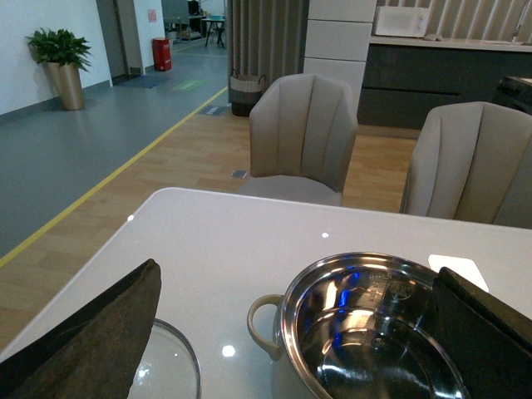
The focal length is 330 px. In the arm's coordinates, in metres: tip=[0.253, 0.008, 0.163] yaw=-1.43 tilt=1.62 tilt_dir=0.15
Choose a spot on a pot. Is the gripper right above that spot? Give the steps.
Pot: at (374, 332)
Spot straight below the gripper: below the picture
Error right in the picture ≈ 0.143 m
Error up in the picture ≈ 0.227 m
Picture right, in the arm's axes = (cos(yaw), sin(yaw)) = (cos(-1.43), sin(-1.43)) = (0.140, -0.990)
Picture up, in the arm's axes = (-sin(yaw), cos(yaw)) = (0.990, 0.140)
Move = error right × picture right + error up × picture up = 0.143 × (0.140, -0.990) + 0.227 × (0.990, 0.140) = (0.245, -0.110) m
Target = tip + move = (0.253, 0.008) + (0.245, -0.110) = (0.498, -0.102) m
Distance to move = √(0.245² + (-0.110)²) = 0.269 m
Lined up (within 0.02 m)? 0.269 ≥ 0.02, so no
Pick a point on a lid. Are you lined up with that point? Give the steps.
Lid: at (170, 366)
Spot straight below the gripper: below the picture
Error right in the picture ≈ -0.125 m
Error up in the picture ≈ 0.212 m
Picture right, in the arm's axes = (cos(yaw), sin(yaw)) = (cos(-1.43), sin(-1.43)) = (0.140, -0.990)
Picture up, in the arm's axes = (-sin(yaw), cos(yaw)) = (0.990, 0.140)
Move = error right × picture right + error up × picture up = -0.125 × (0.140, -0.990) + 0.212 × (0.990, 0.140) = (0.192, 0.153) m
Target = tip + move = (0.253, 0.008) + (0.192, 0.153) = (0.445, 0.161) m
Distance to move = √(0.192² + 0.153²) = 0.246 m
Lined up (within 0.02 m)? 0.246 ≥ 0.02, so no
